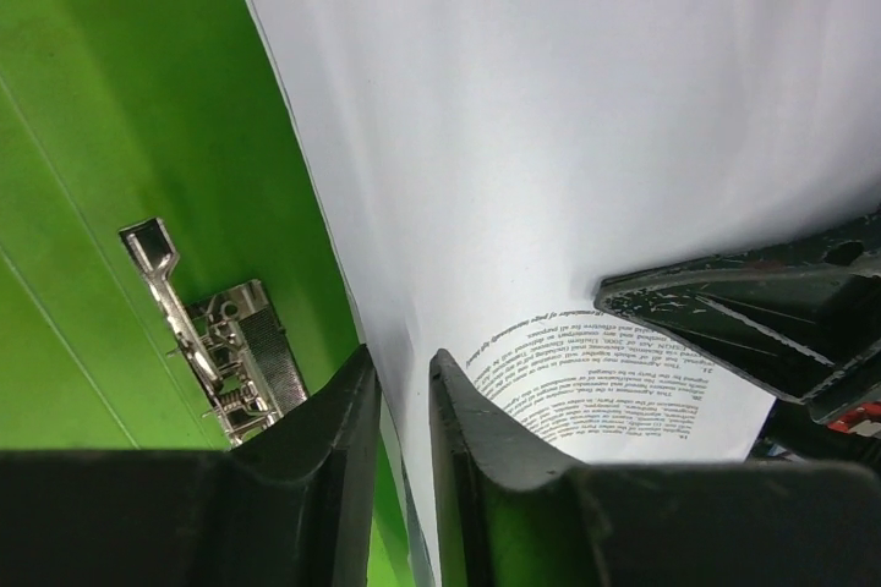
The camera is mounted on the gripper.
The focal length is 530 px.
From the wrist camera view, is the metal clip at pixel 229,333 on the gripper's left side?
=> yes
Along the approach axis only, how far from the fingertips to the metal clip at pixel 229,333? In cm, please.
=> about 1.1 centimetres
